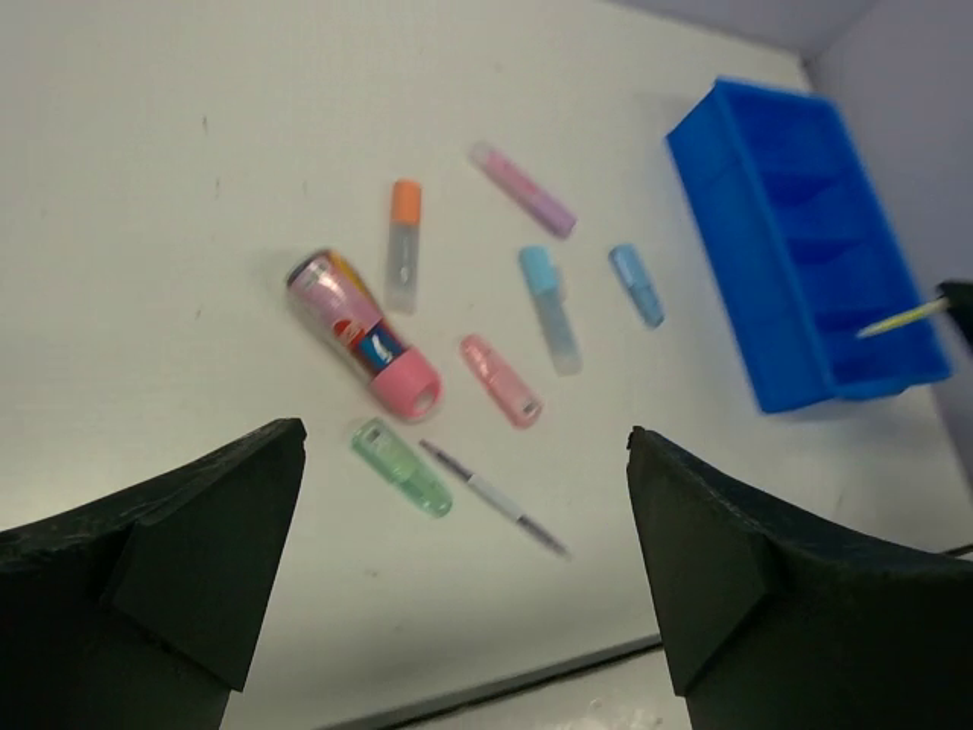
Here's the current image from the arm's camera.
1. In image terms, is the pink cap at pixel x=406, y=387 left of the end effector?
Yep.
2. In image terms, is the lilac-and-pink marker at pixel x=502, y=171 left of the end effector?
Nope.
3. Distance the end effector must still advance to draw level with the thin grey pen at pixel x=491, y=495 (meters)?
Around 0.13 meters forward.
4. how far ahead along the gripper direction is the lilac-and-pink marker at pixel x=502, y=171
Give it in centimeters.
40 centimeters along the approach axis.
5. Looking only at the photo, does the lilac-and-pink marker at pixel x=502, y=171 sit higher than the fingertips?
Yep.
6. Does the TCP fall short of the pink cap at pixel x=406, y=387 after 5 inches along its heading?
Yep.
